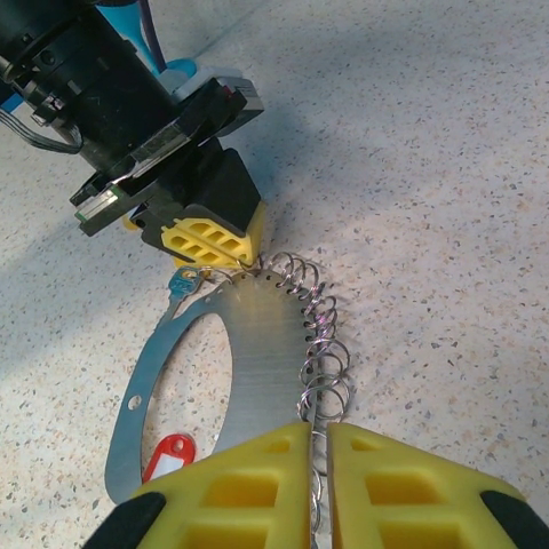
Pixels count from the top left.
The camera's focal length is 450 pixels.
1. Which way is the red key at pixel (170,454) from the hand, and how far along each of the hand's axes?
Left: 7.8 cm / down: 11.9 cm / forward: 10.5 cm
